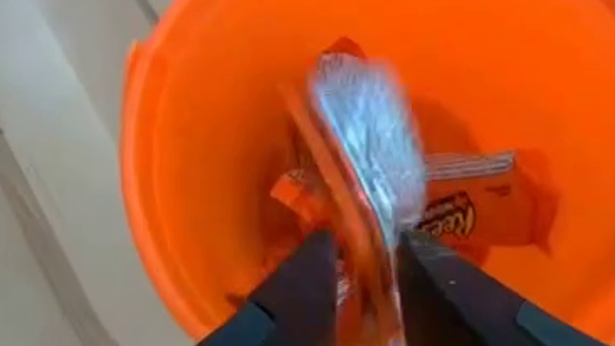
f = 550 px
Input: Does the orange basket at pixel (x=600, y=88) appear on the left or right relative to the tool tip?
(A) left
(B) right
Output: B
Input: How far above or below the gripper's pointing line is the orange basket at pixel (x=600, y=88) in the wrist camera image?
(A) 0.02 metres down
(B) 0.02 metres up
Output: B
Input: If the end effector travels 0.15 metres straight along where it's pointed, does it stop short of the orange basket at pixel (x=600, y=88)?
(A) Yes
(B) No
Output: B
